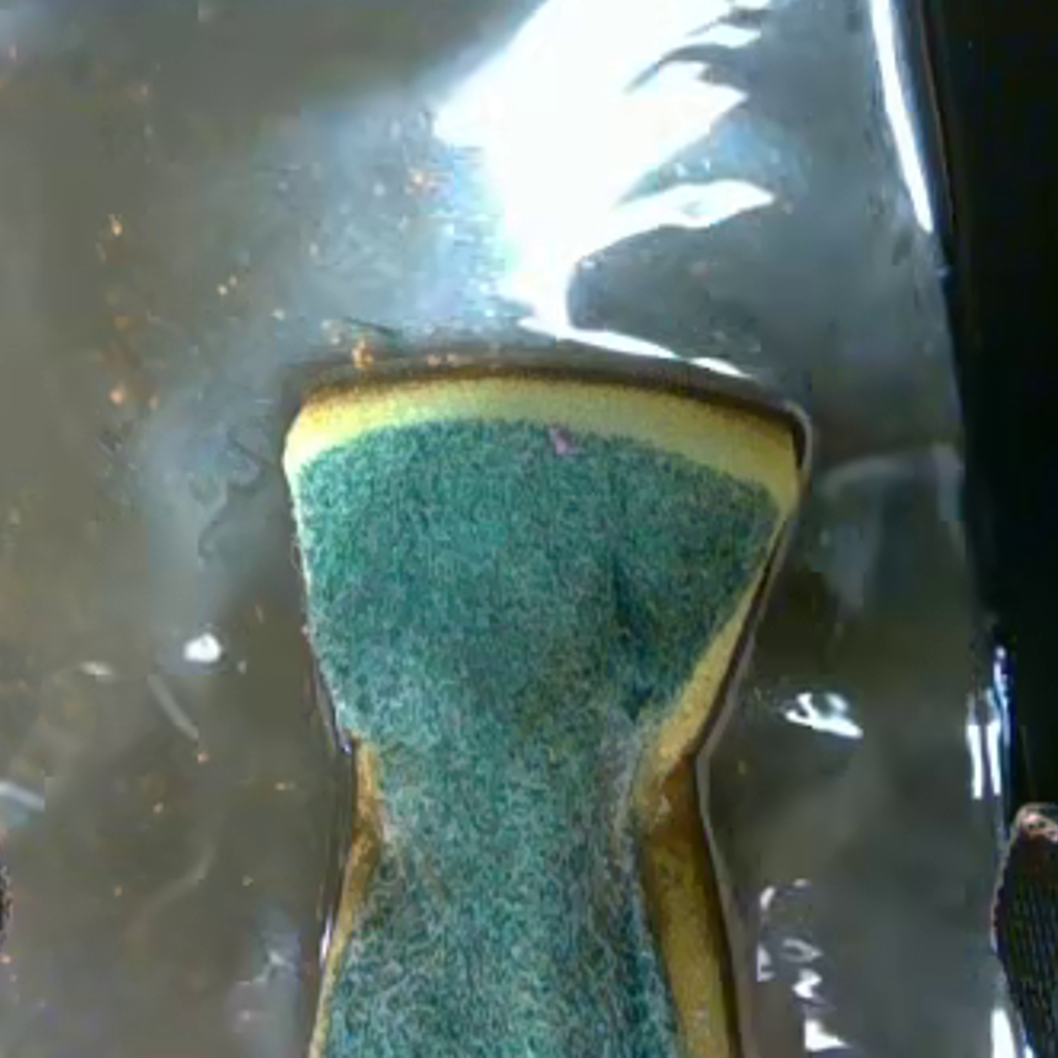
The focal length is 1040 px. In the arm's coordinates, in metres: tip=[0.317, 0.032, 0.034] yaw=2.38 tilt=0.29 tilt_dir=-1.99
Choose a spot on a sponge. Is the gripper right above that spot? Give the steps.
Sponge: pixel (538, 676)
Spot straight below the gripper: (499, 833)
Error right in the picture ≈ 0.003 m
Error up in the picture ≈ 0.015 m
Picture right, in the arm's axes = (cos(yaw), sin(yaw)) = (cos(2.38), sin(2.38)) = (-0.724, 0.690)
Picture up, in the arm's axes = (-sin(yaw), cos(yaw)) = (-0.690, -0.724)
Move = error right × picture right + error up × picture up = 0.003 × (-0.724, 0.690) + 0.015 × (-0.690, -0.724) = (-0.013, -0.009) m
Goal = tip + move = (0.317, 0.032) + (-0.013, -0.009) = (0.304, 0.023) m
Distance to move = √((-0.013)² + (-0.009)²) = 0.016 m
Lined up (within 0.02 m)? 0.016 < 0.02, so yes
